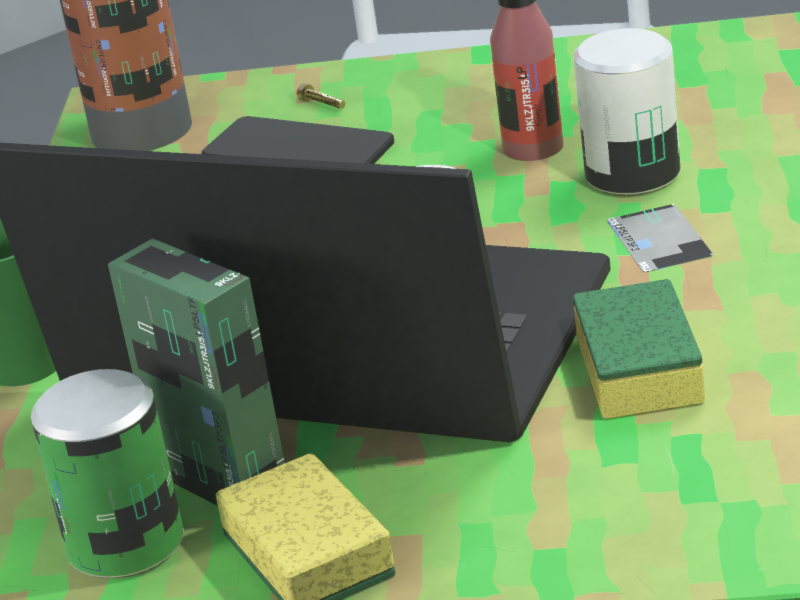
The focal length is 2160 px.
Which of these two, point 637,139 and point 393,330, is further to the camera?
point 637,139

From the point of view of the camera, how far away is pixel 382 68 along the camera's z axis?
1912 mm

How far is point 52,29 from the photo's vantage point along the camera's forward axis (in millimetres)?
4389

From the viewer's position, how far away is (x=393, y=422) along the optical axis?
1.42 meters

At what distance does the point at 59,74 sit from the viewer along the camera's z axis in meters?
4.22

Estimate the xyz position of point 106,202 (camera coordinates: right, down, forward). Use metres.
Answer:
(-0.186, -0.062, 1.371)

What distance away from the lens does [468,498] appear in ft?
4.42

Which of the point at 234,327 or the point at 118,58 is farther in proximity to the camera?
the point at 118,58

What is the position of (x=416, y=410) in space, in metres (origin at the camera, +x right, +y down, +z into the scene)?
(0.011, 0.072, 1.401)

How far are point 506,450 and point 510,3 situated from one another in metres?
0.43

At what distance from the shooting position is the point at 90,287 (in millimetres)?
1428

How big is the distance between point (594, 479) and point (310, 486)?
17.8 cm

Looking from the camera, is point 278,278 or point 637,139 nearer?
point 278,278

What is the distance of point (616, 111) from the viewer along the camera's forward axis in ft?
5.29

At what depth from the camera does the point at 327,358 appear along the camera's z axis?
1397 millimetres

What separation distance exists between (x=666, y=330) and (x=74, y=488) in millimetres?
401

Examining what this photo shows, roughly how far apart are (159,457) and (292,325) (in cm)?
13.8
